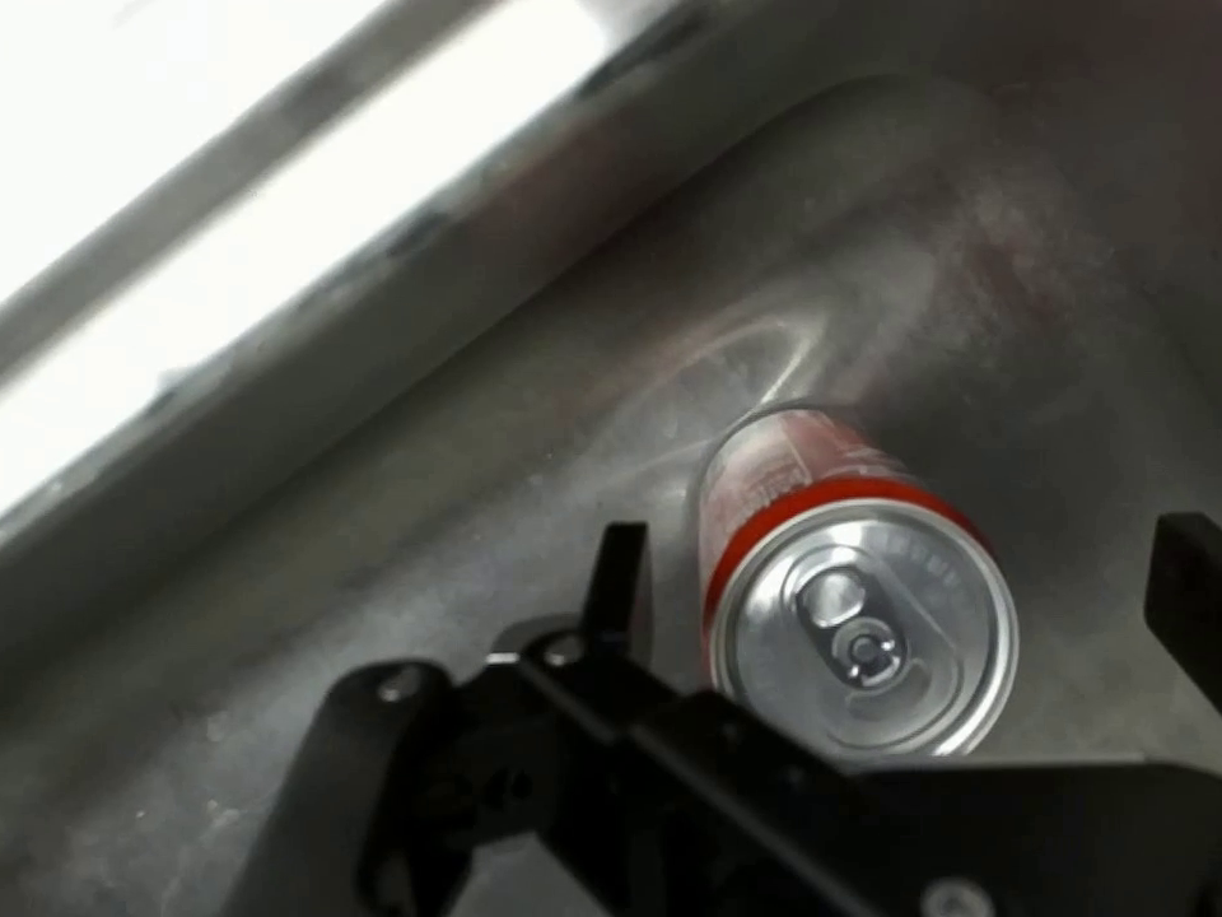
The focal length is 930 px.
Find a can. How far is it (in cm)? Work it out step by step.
Position in the image: (861, 613)
Edges: (703, 588), (1002, 574)
Span in pixels = √((1002 - 703)² + (588 - 574)²) = 299 px
Actual span ≈ 5.3 cm
Distance = focal length · actual span / span in pixels = 930 · 5.3 / 299 = 16.5 cm
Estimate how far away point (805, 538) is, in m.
0.161
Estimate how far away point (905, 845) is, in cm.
7.4
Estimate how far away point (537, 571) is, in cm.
26.4
